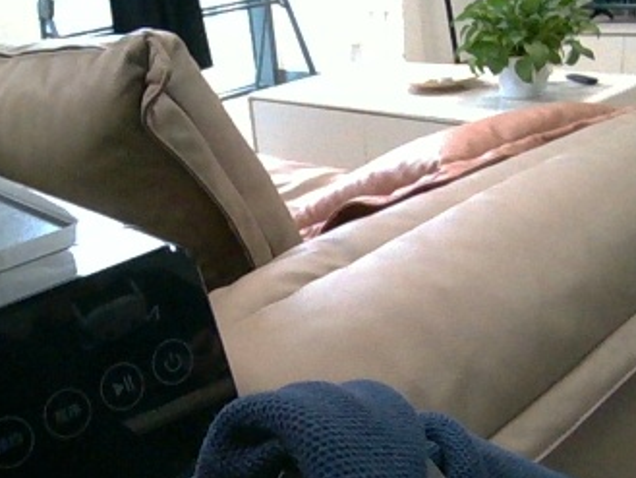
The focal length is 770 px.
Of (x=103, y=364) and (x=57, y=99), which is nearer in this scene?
(x=103, y=364)

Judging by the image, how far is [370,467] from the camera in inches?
3.02

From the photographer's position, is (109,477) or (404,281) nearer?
(109,477)

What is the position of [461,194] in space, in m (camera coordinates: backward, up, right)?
(-0.789, 0.043, 0.142)

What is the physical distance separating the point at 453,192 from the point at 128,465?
0.56m

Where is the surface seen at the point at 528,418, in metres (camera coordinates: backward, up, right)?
(-0.513, -0.120, 0.140)

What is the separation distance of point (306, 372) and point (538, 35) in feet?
6.92

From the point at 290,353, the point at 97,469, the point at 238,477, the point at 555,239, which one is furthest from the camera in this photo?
the point at 555,239

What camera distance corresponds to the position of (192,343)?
306mm

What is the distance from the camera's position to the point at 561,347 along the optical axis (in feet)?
1.81

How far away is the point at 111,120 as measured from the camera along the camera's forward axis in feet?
2.12

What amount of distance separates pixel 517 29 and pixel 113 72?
193.3cm

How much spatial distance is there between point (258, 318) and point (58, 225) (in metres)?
0.22

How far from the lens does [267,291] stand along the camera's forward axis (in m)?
0.59

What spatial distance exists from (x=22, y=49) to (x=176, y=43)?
0.769ft

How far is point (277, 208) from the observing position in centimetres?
76.4

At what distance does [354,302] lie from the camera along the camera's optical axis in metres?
0.53

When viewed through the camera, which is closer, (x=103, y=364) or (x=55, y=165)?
(x=103, y=364)

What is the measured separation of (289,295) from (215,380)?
27.1 cm

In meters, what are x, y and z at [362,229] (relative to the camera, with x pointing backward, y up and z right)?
(-0.702, 0.008, 0.039)

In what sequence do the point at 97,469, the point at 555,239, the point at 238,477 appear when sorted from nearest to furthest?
the point at 238,477 → the point at 97,469 → the point at 555,239

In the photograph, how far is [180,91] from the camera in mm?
649

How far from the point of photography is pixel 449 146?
1.03 metres
